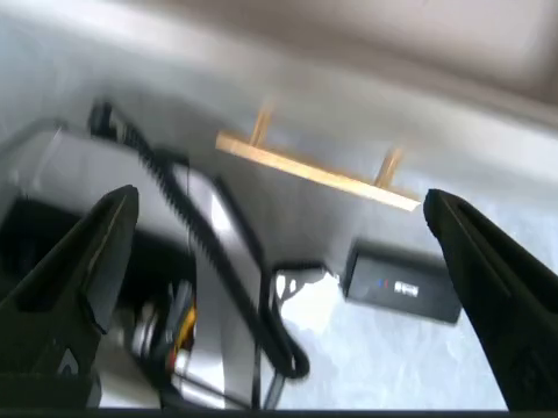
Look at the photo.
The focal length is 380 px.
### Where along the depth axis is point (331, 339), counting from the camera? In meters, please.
0.852

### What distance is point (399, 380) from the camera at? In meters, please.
0.857

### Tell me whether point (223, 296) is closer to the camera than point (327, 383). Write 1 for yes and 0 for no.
1

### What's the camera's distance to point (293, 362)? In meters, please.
0.589

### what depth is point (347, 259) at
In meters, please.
0.784

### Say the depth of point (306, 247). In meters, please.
0.784

